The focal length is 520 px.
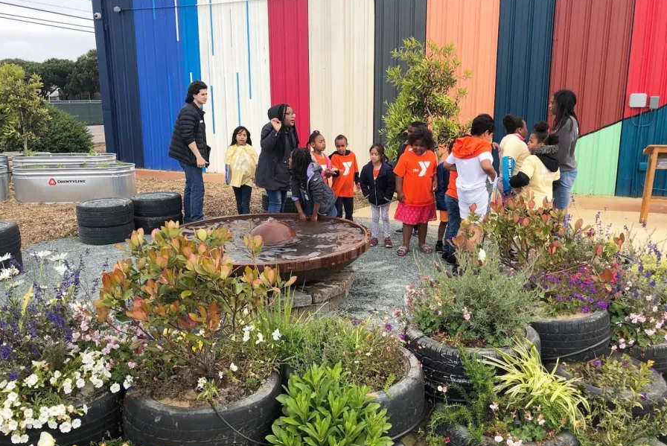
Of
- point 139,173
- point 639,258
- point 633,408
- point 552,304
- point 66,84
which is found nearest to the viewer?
point 633,408

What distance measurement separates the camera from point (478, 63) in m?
10.0

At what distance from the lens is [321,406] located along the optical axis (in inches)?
91.5

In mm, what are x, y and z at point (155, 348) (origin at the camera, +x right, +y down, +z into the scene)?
(-867, 615, 2540)

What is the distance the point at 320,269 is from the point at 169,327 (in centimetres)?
200

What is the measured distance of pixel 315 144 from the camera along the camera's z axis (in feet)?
22.0

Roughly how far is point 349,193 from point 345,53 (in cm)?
507

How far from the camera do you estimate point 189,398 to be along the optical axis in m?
2.43

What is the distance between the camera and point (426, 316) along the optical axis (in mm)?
3183

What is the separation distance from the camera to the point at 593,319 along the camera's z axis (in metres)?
3.11

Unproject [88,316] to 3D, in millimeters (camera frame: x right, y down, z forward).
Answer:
(-1249, 479, 2663)

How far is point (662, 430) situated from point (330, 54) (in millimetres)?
9828

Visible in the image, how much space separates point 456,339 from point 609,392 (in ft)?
2.77

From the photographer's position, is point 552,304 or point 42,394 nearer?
point 42,394

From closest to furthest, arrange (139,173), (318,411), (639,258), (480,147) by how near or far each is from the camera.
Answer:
(318,411) → (639,258) → (480,147) → (139,173)

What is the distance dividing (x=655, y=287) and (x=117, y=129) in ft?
42.8

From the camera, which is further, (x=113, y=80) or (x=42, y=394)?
(x=113, y=80)

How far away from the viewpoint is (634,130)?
9.23 m

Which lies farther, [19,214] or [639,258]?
[19,214]

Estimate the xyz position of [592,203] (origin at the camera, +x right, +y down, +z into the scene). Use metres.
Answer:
(4.63, -0.34, 9.20)

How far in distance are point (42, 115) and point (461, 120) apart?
31.1ft

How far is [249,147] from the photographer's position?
758 centimetres

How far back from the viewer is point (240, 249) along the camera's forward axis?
483cm
